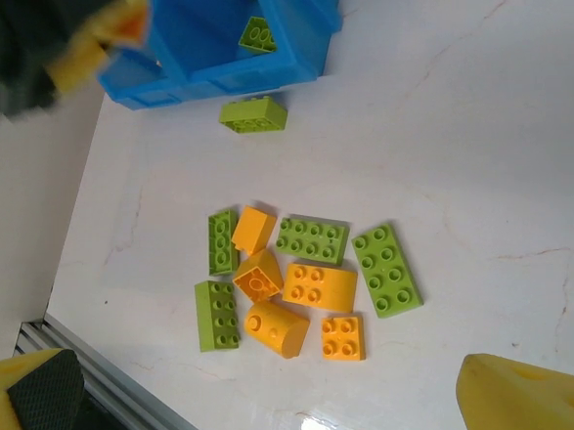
- required lateral move for the lime green lego at (251,115): Left.
- forward gripper travel left to the green brick at (388,279): 16.3 cm.
- lateral gap from the jaws to the green brick at (388,279): Right: 8.8 cm.
